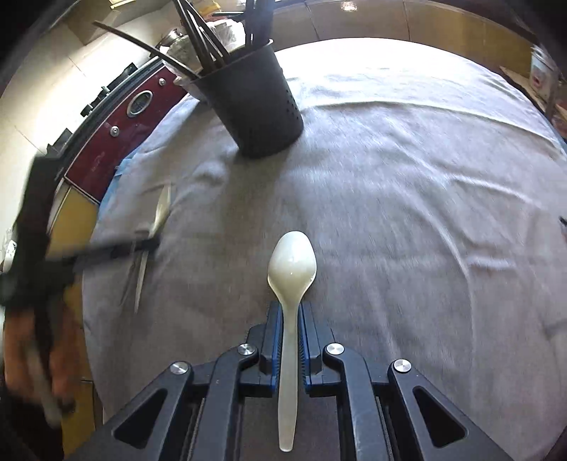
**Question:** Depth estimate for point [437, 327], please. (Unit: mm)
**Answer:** 98mm

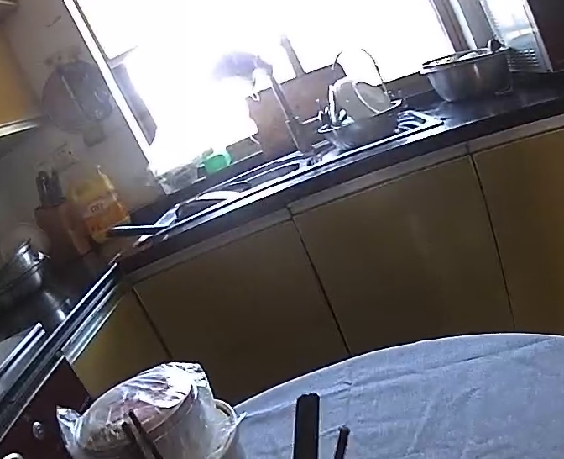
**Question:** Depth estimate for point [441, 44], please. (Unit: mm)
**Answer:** 1657mm

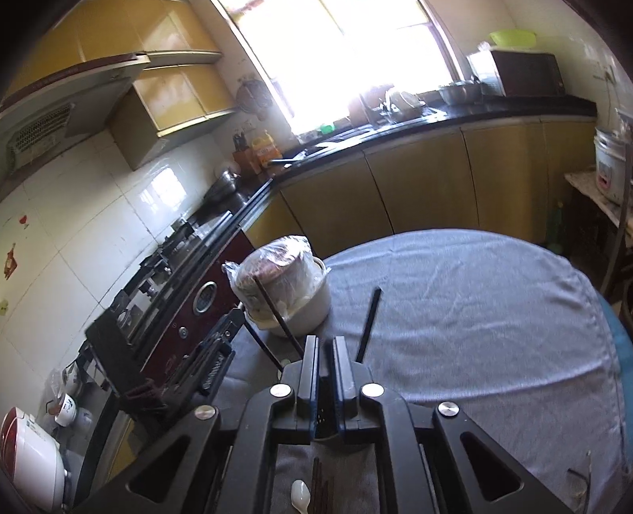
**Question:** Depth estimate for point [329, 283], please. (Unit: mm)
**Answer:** 568mm

